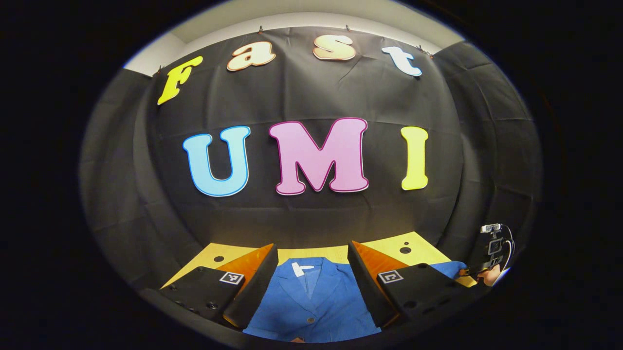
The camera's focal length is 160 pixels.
Along the camera's viewing axis, the yellow table at pixel (389, 245) is 23.8 inches out.
By my estimate, the blue button-up shirt at pixel (311, 296) is 14.0 inches from the camera.
In camera coordinates, the point at (181, 176) has a depth of 22.3 inches.
Between the blue button-up shirt at pixel (311, 296) and the yellow table at pixel (389, 245), the distance is 17.8 inches.
The point at (301, 205) has a depth from the camera of 24.4 inches.
The picture puts the point at (429, 154) at a depth of 21.8 inches.
From the viewpoint of this photo, the point at (303, 170) is 22.6 inches away.
The camera sees the point at (347, 104) at a depth of 20.4 inches.
